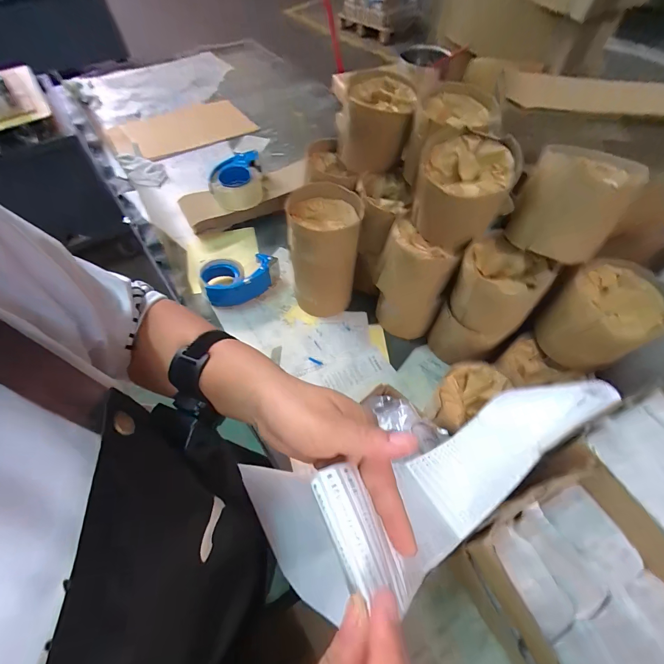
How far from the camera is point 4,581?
12.5cm

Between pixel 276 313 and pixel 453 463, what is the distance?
424mm

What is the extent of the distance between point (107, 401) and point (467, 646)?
1.617 feet

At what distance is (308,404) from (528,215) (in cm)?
41.8

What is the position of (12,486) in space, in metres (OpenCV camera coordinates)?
(-0.132, 0.064, 0.136)

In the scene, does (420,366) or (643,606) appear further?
(420,366)

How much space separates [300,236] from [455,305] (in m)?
0.261

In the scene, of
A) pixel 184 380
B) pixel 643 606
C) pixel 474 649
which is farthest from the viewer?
pixel 474 649

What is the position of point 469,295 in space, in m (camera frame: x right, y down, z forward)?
(0.196, -0.052, 0.469)

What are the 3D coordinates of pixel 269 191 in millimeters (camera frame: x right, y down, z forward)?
(-156, -352, 823)

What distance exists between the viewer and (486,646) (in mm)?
395

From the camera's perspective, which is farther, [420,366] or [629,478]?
[420,366]

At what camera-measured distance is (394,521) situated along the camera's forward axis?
208mm

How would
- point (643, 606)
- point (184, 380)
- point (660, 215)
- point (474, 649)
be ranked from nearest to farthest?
point (184, 380) < point (643, 606) < point (474, 649) < point (660, 215)

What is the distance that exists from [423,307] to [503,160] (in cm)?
24.3

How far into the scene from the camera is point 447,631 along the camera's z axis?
40.3cm

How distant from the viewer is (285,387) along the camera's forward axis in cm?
23.7

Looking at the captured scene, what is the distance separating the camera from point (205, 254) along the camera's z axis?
0.762 metres

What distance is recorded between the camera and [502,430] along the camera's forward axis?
40.6 cm

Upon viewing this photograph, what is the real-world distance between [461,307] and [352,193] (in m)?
0.249

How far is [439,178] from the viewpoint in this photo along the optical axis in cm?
46.0

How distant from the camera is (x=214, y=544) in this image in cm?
24.0

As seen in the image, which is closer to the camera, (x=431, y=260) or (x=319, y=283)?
(x=431, y=260)
